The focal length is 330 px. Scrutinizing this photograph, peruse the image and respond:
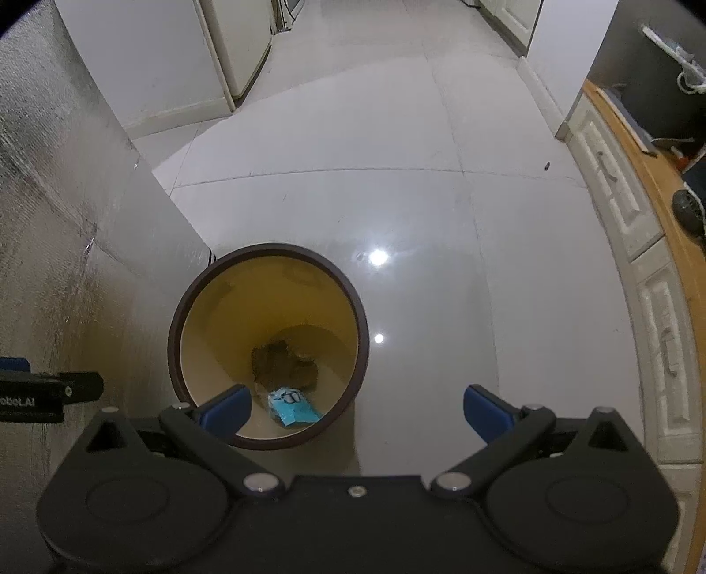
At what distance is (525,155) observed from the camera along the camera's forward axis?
794mm

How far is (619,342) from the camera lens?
60.1 cm

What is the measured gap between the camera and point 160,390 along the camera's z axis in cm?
46.9

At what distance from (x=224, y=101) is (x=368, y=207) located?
2.040ft

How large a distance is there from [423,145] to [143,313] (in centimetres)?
76.8

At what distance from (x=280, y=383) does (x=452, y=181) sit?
2.017 ft

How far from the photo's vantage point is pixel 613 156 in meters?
0.586

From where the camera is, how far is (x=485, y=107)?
2.860 ft

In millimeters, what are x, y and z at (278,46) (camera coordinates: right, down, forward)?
(-363, -1129, 1060)

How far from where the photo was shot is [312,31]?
3.641 feet

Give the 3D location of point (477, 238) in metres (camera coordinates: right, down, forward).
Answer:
(0.261, -0.154, 0.696)

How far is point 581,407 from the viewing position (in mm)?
560

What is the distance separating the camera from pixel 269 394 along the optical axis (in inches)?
20.78

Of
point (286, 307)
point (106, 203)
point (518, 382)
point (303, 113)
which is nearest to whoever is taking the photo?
point (106, 203)

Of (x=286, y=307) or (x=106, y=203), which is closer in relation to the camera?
(x=106, y=203)

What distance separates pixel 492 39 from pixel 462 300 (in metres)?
1.421

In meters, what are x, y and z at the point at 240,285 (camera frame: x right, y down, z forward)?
(-0.172, -0.031, 0.444)

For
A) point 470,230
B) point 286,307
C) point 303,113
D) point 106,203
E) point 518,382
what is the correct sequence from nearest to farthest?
point 106,203 < point 286,307 < point 518,382 < point 470,230 < point 303,113

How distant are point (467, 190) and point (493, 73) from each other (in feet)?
2.324

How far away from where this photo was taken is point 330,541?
0.041m

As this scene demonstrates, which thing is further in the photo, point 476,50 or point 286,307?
point 476,50

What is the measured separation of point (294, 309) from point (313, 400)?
17.1 cm

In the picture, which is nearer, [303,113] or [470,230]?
[470,230]
